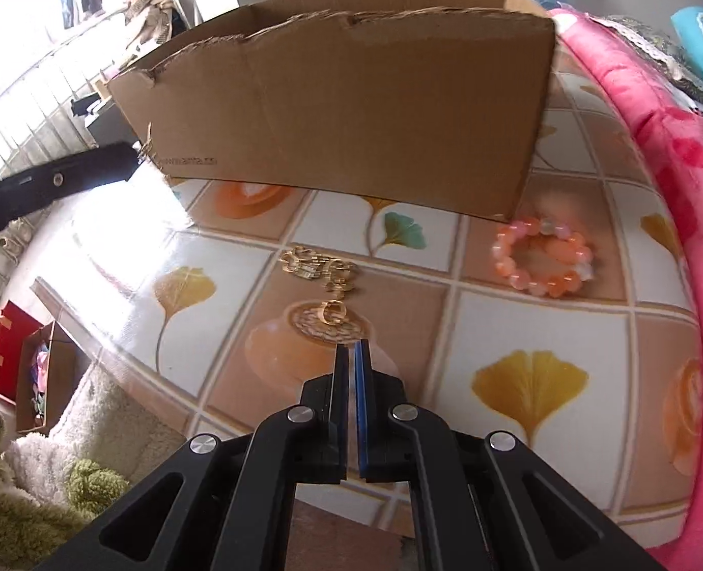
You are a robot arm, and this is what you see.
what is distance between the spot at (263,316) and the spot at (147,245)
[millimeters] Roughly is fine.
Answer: ~130 mm
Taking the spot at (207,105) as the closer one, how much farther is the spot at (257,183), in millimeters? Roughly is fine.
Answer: ~58 mm
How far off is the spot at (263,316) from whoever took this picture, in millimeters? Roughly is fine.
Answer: ~155 mm
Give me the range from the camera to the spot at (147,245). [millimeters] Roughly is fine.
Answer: ~203 mm
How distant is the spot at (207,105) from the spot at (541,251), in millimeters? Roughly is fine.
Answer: ~211 mm
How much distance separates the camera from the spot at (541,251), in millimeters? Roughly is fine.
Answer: ~143 mm
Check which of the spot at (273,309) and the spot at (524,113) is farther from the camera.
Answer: the spot at (273,309)
